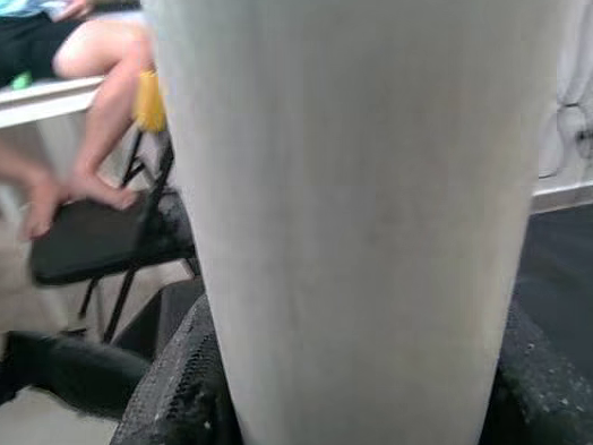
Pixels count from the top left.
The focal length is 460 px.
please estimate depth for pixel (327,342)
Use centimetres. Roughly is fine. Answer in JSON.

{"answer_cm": 5}

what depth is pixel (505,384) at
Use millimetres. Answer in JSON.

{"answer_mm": 60}

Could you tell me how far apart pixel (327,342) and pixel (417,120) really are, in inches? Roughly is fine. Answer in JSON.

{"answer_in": 1}

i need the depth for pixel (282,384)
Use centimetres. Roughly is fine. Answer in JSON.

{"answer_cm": 6}

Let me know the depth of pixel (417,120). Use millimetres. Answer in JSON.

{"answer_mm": 45}

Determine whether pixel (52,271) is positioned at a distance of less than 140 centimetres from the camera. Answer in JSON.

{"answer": true}

